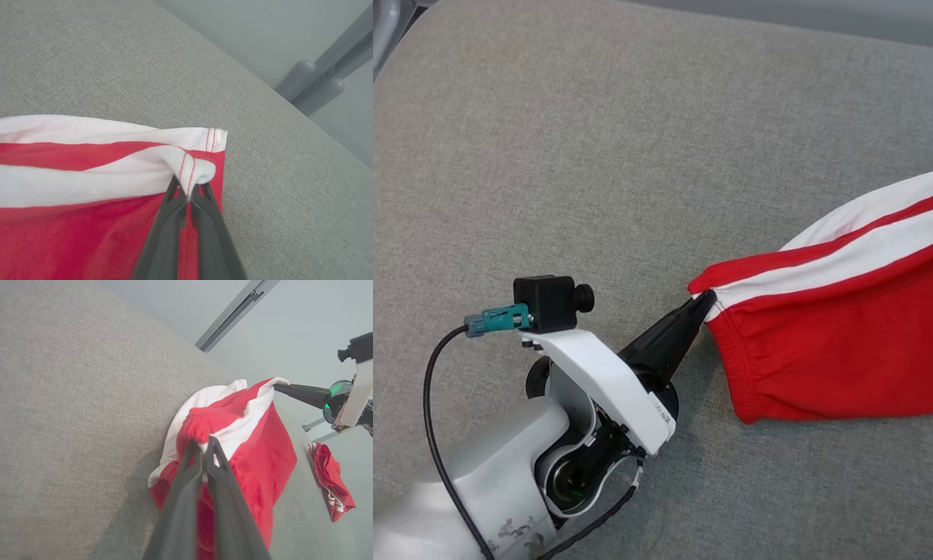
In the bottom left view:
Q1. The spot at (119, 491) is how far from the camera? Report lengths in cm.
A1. 14.1 centimetres

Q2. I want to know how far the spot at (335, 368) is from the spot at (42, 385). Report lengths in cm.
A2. 108.0 centimetres

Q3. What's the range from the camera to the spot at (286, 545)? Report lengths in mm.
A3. 225 millimetres

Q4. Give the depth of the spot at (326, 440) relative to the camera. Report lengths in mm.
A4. 1121 millimetres

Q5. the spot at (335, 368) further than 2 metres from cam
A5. no

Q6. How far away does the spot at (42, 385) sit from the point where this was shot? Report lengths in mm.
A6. 146 millimetres

